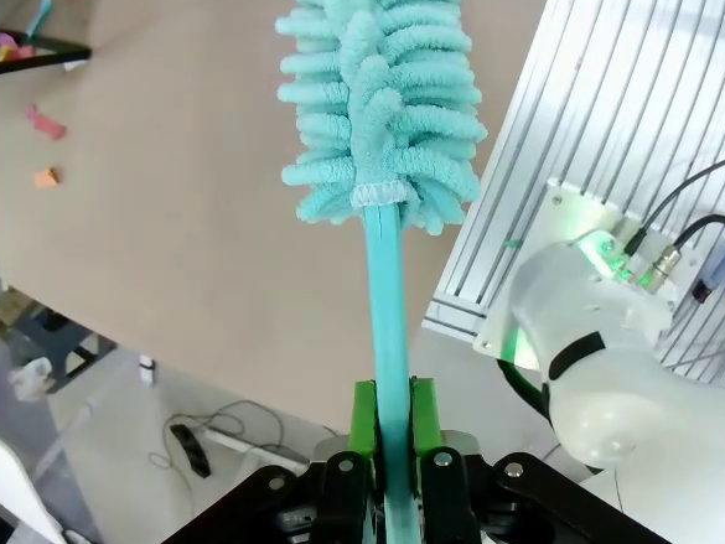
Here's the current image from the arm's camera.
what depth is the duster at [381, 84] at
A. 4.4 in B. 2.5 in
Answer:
A. 4.4 in
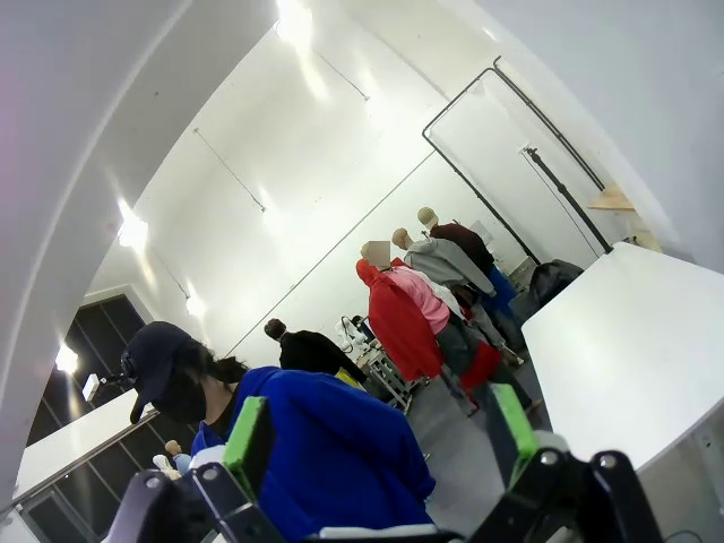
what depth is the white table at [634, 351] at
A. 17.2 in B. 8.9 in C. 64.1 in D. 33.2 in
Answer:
D. 33.2 in
